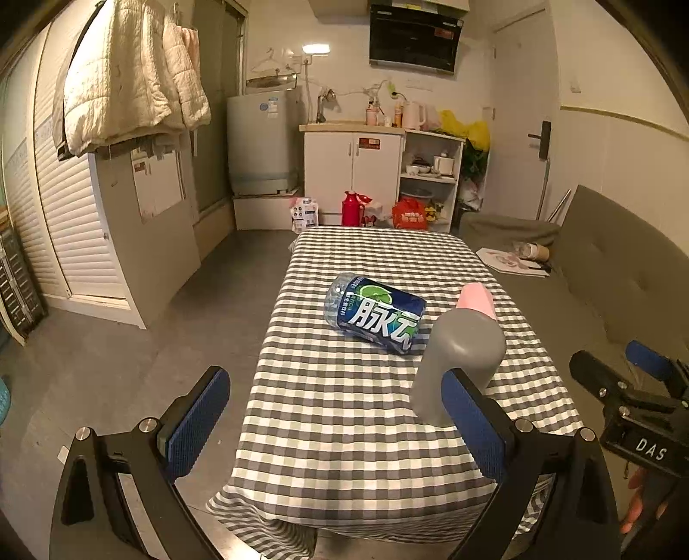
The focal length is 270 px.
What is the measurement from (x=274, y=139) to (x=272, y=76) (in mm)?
765

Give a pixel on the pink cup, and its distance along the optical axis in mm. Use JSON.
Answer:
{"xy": [476, 302], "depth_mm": 302}

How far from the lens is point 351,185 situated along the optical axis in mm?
1864

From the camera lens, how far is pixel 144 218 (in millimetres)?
940

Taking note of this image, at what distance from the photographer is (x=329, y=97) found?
68.94 inches

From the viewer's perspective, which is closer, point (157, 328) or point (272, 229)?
point (157, 328)

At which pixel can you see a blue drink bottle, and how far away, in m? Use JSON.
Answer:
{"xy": [377, 312], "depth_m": 0.285}

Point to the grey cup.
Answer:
(459, 362)

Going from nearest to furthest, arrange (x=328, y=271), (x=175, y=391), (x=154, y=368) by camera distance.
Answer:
1. (x=328, y=271)
2. (x=175, y=391)
3. (x=154, y=368)

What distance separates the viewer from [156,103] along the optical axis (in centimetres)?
58.0

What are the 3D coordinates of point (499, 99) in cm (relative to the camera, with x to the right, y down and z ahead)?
(133.8, -158.0, 139.5)

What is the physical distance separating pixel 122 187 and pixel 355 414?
1164 millimetres

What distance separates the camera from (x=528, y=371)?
0.267 m

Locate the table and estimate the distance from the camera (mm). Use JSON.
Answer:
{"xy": [345, 431], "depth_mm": 224}

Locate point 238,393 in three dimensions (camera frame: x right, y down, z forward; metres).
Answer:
(-0.327, 0.336, 0.816)

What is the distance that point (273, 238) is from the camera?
184.1 centimetres

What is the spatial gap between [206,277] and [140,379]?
749 millimetres

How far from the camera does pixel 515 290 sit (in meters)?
0.793

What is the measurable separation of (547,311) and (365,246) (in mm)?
703

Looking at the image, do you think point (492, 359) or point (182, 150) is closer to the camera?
point (492, 359)

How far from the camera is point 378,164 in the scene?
175.9cm
